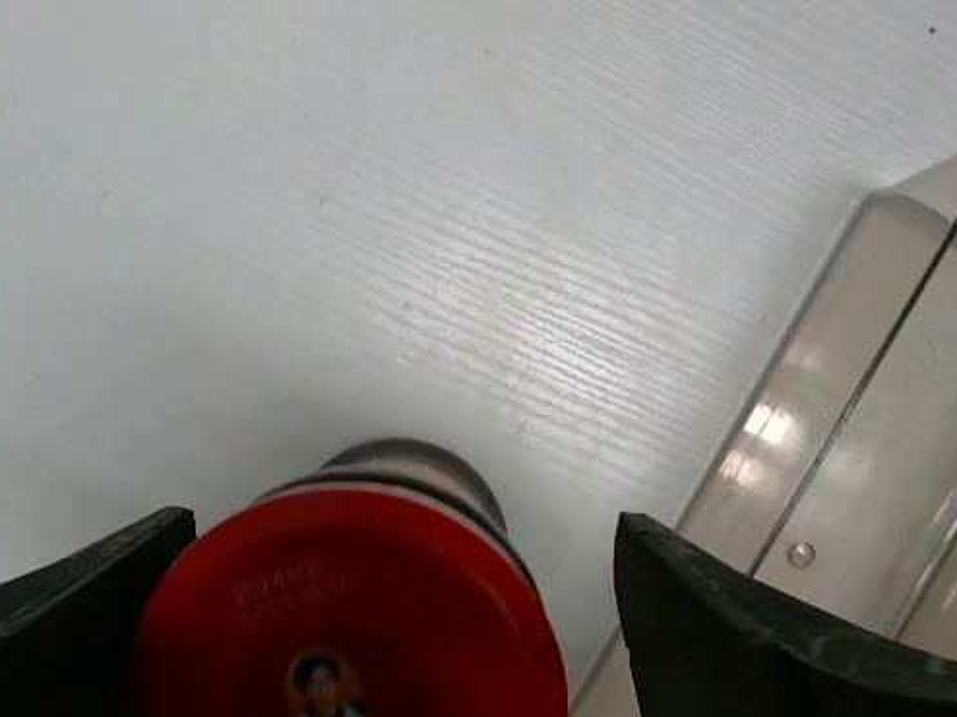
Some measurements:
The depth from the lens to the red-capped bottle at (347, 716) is 0.103 m.
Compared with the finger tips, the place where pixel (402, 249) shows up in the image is higher.
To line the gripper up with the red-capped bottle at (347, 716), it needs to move 0.005 m to the left.
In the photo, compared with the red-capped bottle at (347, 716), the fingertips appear higher.
